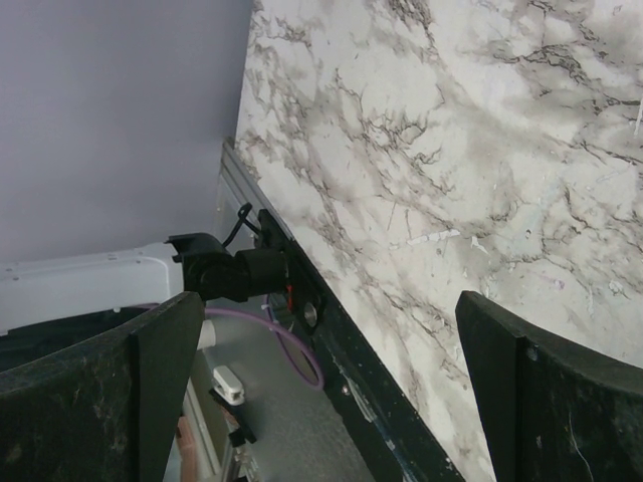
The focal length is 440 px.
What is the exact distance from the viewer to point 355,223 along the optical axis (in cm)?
44.9

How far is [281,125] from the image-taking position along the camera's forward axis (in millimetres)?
570

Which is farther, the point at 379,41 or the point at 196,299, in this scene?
the point at 379,41

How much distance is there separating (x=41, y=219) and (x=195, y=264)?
371 millimetres

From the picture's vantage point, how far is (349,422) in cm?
50.0

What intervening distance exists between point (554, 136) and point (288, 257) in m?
0.382

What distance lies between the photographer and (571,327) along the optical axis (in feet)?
0.845

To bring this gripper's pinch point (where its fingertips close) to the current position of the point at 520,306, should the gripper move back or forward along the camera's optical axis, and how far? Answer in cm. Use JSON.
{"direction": "forward", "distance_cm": 13.8}

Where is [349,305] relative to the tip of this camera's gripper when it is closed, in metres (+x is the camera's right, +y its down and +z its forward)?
(0.029, 0.052, 0.328)

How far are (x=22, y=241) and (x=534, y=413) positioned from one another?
32.32 inches

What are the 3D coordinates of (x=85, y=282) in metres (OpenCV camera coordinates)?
(-0.239, 0.042, 0.454)

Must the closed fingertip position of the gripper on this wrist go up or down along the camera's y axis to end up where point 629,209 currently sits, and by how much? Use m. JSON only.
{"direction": "up", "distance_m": 0.036}

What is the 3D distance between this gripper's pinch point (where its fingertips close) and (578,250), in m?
0.180

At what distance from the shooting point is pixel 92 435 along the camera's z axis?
3.40 inches

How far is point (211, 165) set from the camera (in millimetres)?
783

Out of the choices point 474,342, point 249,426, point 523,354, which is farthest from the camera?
point 249,426

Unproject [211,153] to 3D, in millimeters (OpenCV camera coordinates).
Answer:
(-190, -153, 769)

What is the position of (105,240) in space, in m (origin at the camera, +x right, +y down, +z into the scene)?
(-0.375, -0.001, 0.780)

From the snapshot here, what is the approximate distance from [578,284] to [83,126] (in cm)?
67.1

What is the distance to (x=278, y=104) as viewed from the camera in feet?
1.872

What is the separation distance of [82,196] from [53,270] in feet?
1.040

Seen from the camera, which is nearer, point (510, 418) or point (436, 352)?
point (510, 418)

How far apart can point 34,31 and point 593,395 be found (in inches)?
27.57

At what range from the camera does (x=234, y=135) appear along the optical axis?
768 mm

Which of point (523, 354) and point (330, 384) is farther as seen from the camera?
point (330, 384)

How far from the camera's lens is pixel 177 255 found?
504 millimetres

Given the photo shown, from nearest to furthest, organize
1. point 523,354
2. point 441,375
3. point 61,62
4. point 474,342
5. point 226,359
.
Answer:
1. point 523,354
2. point 474,342
3. point 441,375
4. point 61,62
5. point 226,359
